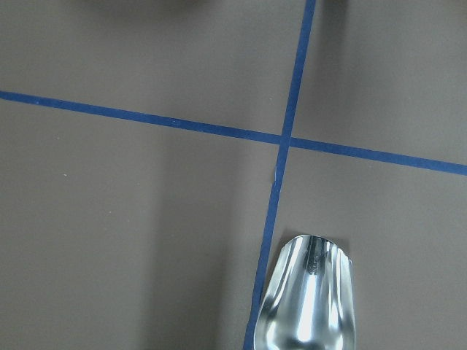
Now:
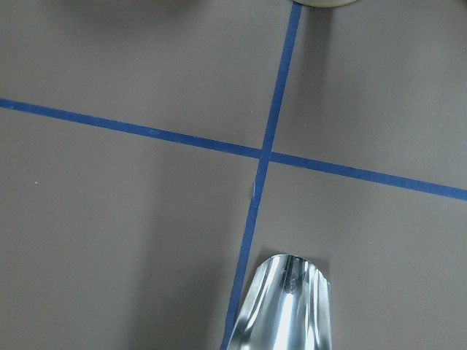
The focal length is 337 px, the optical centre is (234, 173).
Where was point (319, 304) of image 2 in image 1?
[341, 281]
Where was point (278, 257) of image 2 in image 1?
[301, 238]
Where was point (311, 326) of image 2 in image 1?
[334, 301]
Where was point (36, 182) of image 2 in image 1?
[64, 174]
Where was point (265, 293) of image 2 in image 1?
[290, 272]
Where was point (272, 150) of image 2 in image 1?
[292, 136]
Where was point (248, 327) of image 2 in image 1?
[274, 305]
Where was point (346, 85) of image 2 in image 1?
[362, 69]
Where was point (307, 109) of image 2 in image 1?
[325, 94]
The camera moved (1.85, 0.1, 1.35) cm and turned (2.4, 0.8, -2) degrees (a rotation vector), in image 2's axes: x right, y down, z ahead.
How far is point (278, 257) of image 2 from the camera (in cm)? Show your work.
In image 1: (301, 238)
Lens distortion: small
With the camera's turn undone = (301, 238) rotated by (-2.4, -0.8, 2) degrees = (294, 255)
Disparity in x = 294 - 278 = 16 px
Pixels from centre = 294 - 234 = 60 px
Depth = (focal length * move right - pixels from centre * move ahead) / disparity = (337 * 1.85 - 60 * 1.35) / 16 = (623.45 - 81) / 16 = 542.45 / 16 = 33.9 cm
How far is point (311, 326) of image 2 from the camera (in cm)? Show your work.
In image 1: (334, 301)
Lens distortion: small
With the camera's turn undone = (334, 301) rotated by (-2.4, -0.8, 2) degrees = (326, 320)
Disparity in x = 326 - 311 = 15 px
Pixels from centre = 326 - 234 = 92 px
Depth = (focal length * move right - pixels from centre * move ahead) / disparity = (337 * 1.85 - 92 * 1.35) / 15 = (623.45 - 124.2) / 15 = 499.25 / 15 = 33.3 cm
